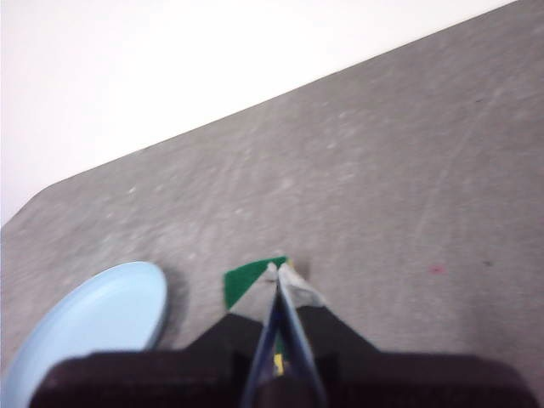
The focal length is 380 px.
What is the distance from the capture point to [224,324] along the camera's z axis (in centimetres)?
9.0

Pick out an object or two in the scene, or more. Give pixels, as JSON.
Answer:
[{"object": "sponge", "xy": [247, 279]}]

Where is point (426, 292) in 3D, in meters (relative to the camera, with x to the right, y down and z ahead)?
(0.115, 0.070, 0.301)

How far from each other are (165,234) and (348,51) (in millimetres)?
475

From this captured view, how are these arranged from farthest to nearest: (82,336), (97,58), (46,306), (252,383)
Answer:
1. (97,58)
2. (46,306)
3. (82,336)
4. (252,383)

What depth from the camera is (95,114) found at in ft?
2.87

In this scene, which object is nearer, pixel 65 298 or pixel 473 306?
pixel 473 306

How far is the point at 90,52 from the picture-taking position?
783 mm

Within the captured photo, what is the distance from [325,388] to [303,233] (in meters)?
0.35

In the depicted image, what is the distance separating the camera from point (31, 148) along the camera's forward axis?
3.140 ft

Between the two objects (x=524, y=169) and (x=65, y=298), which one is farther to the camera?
(x=65, y=298)

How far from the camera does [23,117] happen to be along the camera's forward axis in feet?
2.95

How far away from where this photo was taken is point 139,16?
0.73 meters

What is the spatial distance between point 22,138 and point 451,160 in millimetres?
973

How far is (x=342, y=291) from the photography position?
0.34 m

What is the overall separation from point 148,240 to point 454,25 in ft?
2.05

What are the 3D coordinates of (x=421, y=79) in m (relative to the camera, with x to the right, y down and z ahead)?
(0.211, -0.183, 0.571)

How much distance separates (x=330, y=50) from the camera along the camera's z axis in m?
0.73
